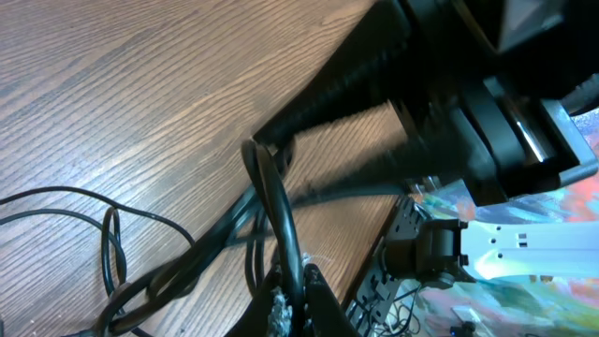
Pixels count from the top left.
Tell which is farther away: the point at (x=233, y=197) or the point at (x=392, y=226).
Answer:
The point at (x=392, y=226)
Estimate the camera's range to the point at (x=484, y=140). No need to be exact. Write numbers in words.
Answer:
One hundred three millimetres
I need to know: is the point at (x=181, y=70) over 920 millimetres from the camera? Write 1 for yes and 0 for no.
Answer:
0
I'd like the distance from the camera to the point at (x=180, y=305). No need to be exact. Write numbers in words.
Answer:
Three hundred forty-eight millimetres
Is the point at (x=319, y=46) less than 1000 millimetres from the camera? Write 1 for yes and 0 for no.
Answer:
1
Is the point at (x=230, y=288) nearer than 900 millimetres to the camera or not? Write 1 for yes and 0 for no.
Answer:
1
